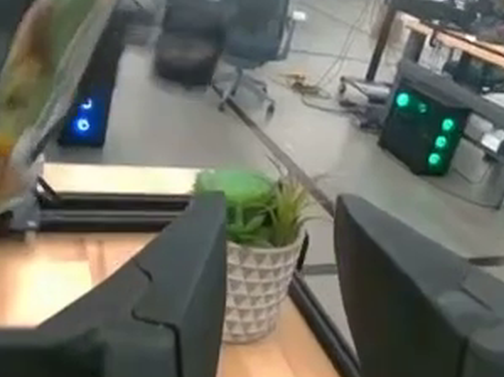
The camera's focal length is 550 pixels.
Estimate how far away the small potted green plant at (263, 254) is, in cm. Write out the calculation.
True size ≈ 17.0 cm
Edge pixels: (247, 171), (277, 322)
Size in pixels = sqrt((277 - 247)^2 + (322 - 171)^2) = 154 px
Distance = focal length * true size / size in pixels = 550 * 17.0 / 154 = 60.7 cm
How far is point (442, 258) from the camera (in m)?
0.07
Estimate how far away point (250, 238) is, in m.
0.56
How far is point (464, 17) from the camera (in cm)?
372.0
